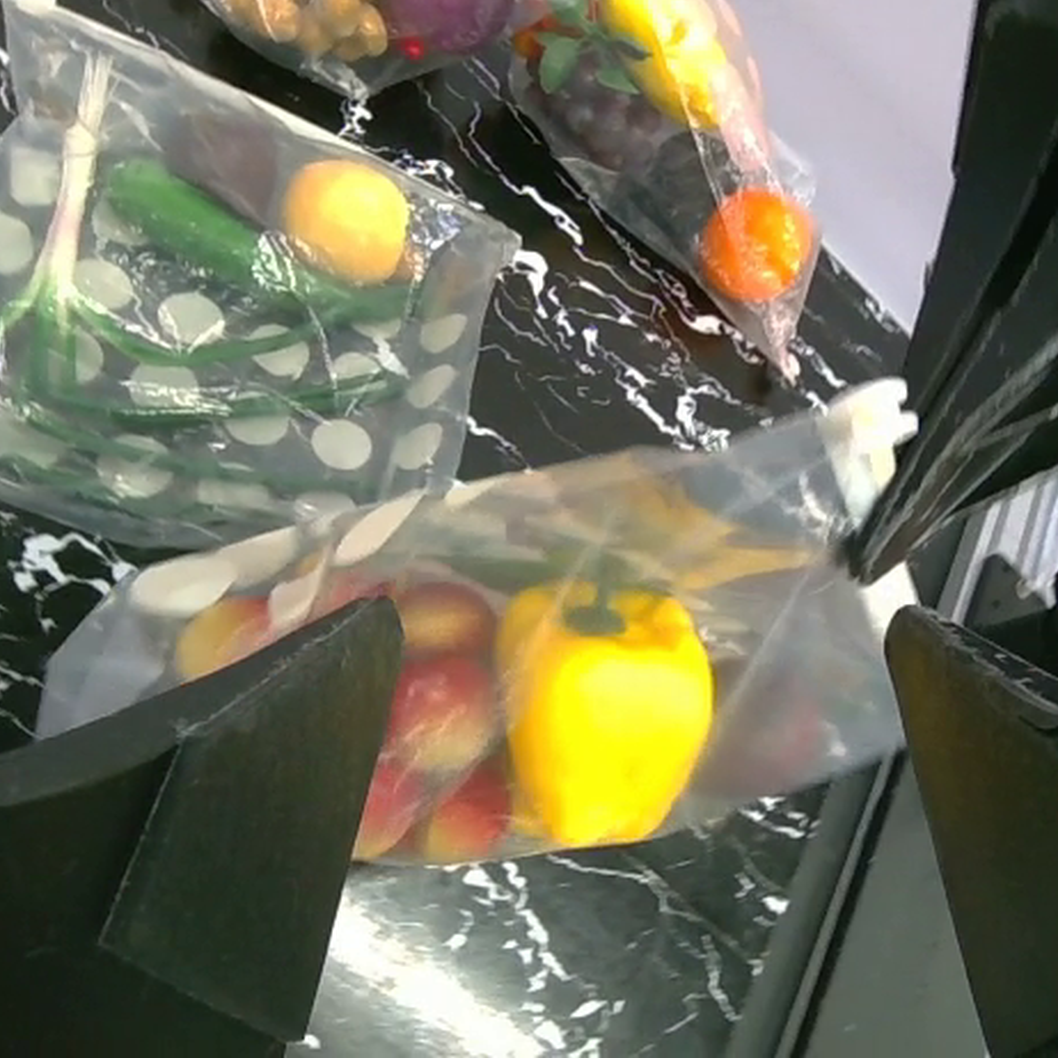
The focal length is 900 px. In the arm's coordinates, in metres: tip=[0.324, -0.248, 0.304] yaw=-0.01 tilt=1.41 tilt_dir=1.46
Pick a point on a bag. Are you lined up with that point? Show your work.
Bag: at (211, 314)
Going straight down, the gripper lands at: (287, 855)
Offset right in the picture ≈ -0.086 m
Offset up in the picture ≈ 0.239 m
Picture right, in the arm's axes = (cos(yaw), sin(yaw)) = (cos(-0.01), sin(-0.01)) = (1.000, -0.010)
Picture up, in the arm's axes = (-sin(yaw), cos(yaw)) = (0.010, 1.000)
Move = offset right × picture right + offset up × picture up = -0.086 × (1.000, -0.010) + 0.239 × (0.010, 1.000) = (-0.084, 0.240) m
Target = tip + move = (0.324, -0.248) + (-0.084, 0.240) = (0.240, -0.008) m
Length of the move = √((-0.084)² + 0.240²) = 0.254 m
Lined up (within 0.02 m)? 0.254 ≥ 0.02, so no
